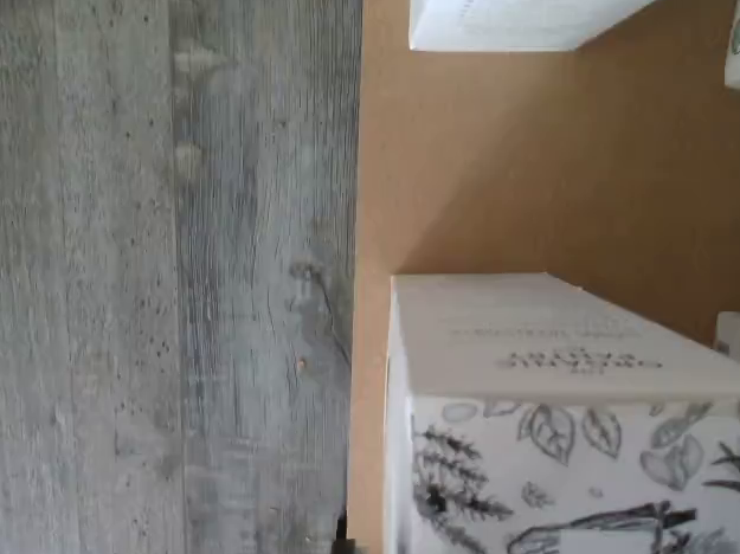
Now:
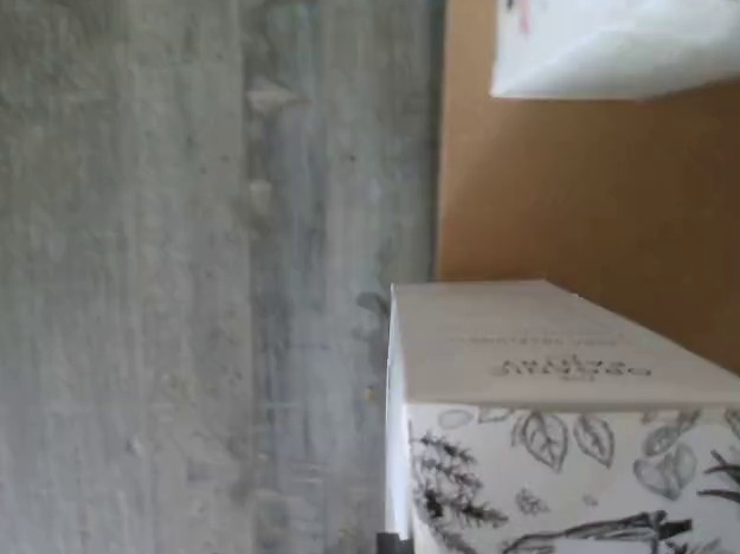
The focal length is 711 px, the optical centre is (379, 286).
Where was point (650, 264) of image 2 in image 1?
[572, 225]
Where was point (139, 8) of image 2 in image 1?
out of view
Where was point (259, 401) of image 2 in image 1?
[188, 374]
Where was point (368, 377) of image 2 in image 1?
[301, 349]
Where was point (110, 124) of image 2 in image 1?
[33, 86]
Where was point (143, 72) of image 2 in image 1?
[68, 33]
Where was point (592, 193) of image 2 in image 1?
[513, 152]
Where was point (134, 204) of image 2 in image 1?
[57, 167]
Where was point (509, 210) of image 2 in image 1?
[429, 168]
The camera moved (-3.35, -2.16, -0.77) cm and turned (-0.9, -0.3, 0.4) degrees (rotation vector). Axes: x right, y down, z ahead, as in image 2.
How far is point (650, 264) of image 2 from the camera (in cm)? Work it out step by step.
Same point in image 1: (572, 225)
Lens distortion: small
Corrected for the turn = (572, 225) rotated by (0.9, 0.3, -0.4) degrees = (576, 212)
Shift in x = 576 − 650 = -74 px
Pixels from centre = 576 − 379 = 197 px
Depth = (focal length × move right − pixels from centre × move ahead) ÷ shift = (711 × (-3.35) − 197 × (-0.77)) ÷ (-74) = (-2381.85 − (-151.69)) ÷ (-74) = -2230.16 ÷ (-74) = 30.1 cm
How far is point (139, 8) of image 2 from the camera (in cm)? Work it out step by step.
Same point in image 1: out of view, so can't triangulate
Depth by eye ≈ 34.9 cm
